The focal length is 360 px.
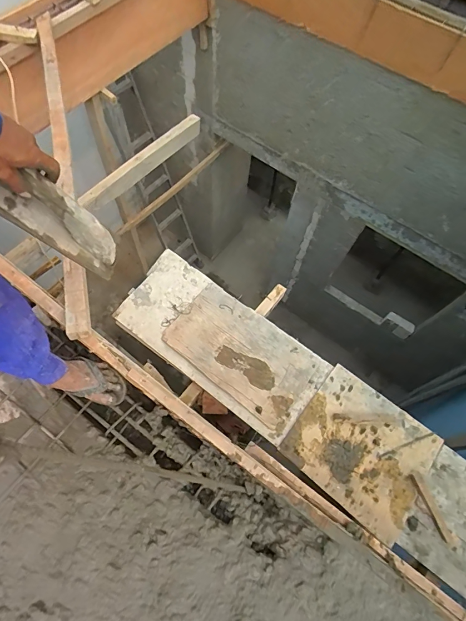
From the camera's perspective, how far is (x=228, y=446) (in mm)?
874

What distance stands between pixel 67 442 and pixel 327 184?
245.2 centimetres

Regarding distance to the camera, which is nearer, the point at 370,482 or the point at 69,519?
the point at 69,519

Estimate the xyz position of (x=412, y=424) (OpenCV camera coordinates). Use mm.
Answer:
(679, 431, 1366)

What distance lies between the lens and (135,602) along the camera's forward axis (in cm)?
77.3

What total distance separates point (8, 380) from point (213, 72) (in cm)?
240.9

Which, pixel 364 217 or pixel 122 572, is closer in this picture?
pixel 122 572

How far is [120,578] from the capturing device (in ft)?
2.608

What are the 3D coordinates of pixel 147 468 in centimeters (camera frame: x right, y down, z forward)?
(-21.0, 38.9, 88.7)

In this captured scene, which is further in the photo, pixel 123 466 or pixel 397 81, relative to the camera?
pixel 397 81

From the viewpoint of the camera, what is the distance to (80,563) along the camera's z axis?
2.608 feet

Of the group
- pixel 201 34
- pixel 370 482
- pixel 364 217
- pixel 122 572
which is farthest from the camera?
pixel 364 217

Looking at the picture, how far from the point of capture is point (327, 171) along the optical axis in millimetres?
2598

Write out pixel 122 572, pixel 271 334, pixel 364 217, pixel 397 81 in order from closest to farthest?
pixel 122 572
pixel 271 334
pixel 397 81
pixel 364 217

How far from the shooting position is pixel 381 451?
1307 millimetres

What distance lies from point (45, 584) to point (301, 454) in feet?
2.738

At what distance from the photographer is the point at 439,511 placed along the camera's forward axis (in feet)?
4.054

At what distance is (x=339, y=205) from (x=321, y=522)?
241.4 cm

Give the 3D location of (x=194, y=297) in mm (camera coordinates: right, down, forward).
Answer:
(-166, -56, 1549)

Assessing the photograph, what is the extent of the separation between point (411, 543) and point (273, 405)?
62.8 centimetres

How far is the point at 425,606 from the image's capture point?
29.96 inches

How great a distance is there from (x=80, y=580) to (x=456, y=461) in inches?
49.24

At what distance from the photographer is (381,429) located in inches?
52.81
